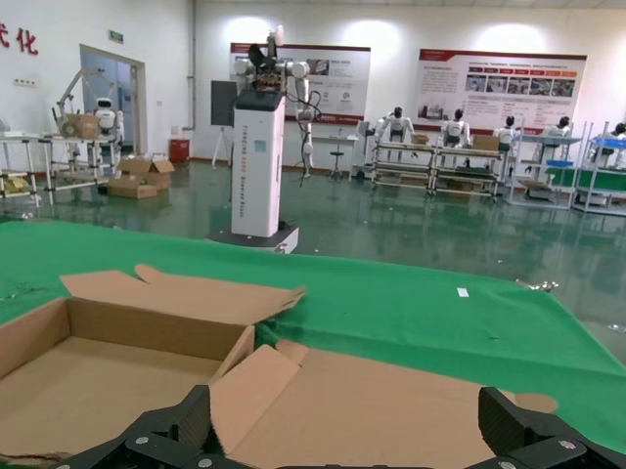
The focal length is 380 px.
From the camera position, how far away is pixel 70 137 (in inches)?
177.52

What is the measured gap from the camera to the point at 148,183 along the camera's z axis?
5003 millimetres

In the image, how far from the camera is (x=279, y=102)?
2.46m

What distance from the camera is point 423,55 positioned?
240.28 inches

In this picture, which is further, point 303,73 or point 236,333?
point 303,73

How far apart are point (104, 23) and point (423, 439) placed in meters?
6.73

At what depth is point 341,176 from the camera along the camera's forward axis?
664.6cm

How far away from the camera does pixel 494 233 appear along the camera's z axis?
13.606 feet

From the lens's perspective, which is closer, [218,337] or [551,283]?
[218,337]

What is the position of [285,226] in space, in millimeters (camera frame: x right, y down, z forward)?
(-236, -83, 3026)

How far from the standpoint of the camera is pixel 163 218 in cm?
393.9

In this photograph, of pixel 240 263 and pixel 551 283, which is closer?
pixel 240 263

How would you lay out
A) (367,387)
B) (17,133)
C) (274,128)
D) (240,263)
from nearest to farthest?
1. (367,387)
2. (240,263)
3. (274,128)
4. (17,133)

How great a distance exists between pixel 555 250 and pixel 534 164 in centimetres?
242.3

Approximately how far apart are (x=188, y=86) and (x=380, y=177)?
389.0 cm

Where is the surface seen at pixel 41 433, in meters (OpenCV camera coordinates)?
(-0.244, 0.176, 0.338)

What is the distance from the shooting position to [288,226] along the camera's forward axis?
119.34 inches

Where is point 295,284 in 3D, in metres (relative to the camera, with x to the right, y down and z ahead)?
(-0.035, 0.087, 0.692)

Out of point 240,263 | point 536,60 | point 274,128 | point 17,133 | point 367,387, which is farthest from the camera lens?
point 536,60

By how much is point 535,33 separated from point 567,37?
46.0 centimetres

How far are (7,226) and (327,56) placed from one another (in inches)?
246.22

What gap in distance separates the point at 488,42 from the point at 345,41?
2220 mm

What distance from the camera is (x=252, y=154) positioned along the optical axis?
2.52 meters
